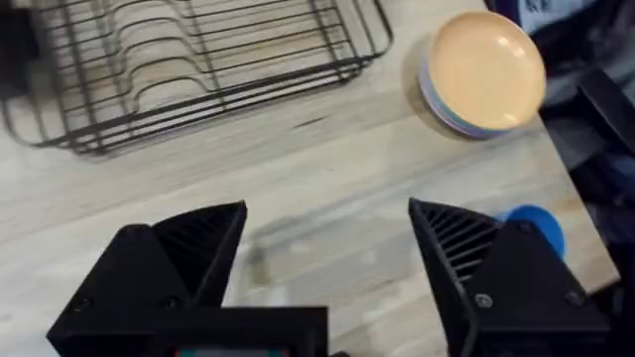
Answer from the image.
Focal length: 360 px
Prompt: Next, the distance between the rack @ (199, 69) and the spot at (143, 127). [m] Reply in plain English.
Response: The segment joining the rack @ (199, 69) and the spot at (143, 127) has a length of 0.104 m.

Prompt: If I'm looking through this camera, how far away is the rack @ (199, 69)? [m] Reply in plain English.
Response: The camera is separated from the rack @ (199, 69) by 0.472 m.

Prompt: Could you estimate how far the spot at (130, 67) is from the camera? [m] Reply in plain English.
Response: The range from the camera to the spot at (130, 67) is 0.456 m.

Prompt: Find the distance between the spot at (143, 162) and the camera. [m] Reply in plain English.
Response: The spot at (143, 162) is at a depth of 0.433 m.

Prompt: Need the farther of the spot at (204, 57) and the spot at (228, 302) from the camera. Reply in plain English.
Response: Comparing the spot at (228, 302) and the spot at (204, 57), the more distant object is the spot at (204, 57).

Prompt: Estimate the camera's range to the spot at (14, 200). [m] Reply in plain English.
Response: The range from the camera to the spot at (14, 200) is 0.400 m.

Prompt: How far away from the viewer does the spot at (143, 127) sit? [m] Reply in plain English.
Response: The spot at (143, 127) sits 0.435 m from the camera.

